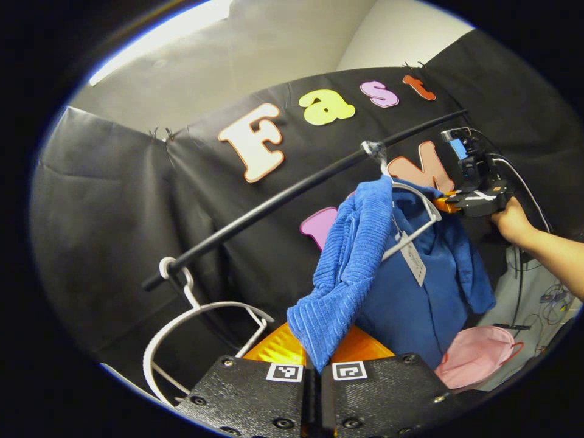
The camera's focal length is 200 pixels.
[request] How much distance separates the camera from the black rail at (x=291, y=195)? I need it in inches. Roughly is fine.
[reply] 9
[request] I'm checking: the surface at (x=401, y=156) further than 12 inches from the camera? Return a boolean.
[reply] true
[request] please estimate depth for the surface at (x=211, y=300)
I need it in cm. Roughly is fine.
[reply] 51
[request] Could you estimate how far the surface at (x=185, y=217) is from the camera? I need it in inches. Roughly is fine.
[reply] 23
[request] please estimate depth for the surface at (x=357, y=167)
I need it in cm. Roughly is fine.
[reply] 67
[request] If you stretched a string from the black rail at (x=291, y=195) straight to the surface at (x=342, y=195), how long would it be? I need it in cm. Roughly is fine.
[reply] 48
